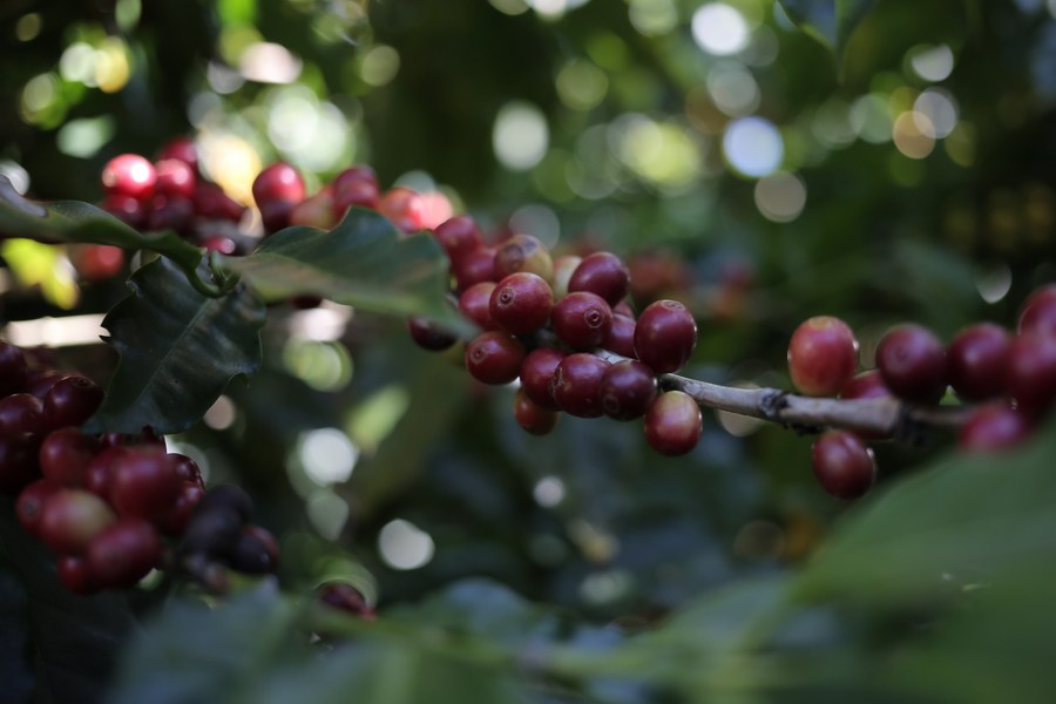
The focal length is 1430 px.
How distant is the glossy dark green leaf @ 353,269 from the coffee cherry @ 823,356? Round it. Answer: 9 cm
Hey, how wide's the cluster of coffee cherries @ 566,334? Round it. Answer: 4 cm
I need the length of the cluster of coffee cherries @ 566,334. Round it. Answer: 7 cm
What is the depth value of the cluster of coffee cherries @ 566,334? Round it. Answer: 29 cm
